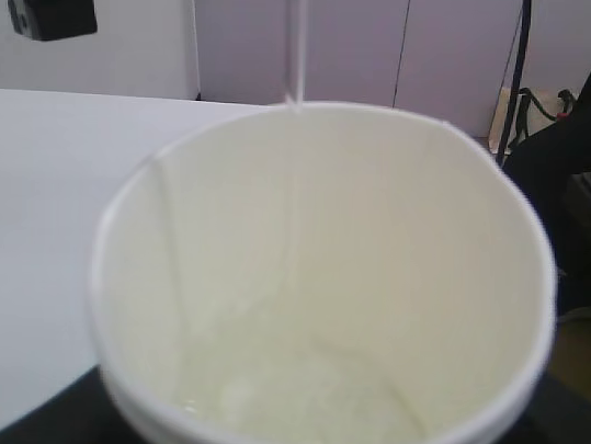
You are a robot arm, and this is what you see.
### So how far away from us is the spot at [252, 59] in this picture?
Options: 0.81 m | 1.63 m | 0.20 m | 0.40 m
1.63 m

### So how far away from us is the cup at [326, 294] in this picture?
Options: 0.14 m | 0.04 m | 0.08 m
0.14 m

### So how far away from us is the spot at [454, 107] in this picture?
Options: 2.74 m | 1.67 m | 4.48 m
1.67 m

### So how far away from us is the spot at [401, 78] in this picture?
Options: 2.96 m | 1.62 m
1.62 m

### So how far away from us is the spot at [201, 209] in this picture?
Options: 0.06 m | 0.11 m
0.11 m

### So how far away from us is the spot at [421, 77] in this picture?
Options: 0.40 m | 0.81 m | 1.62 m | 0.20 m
1.62 m

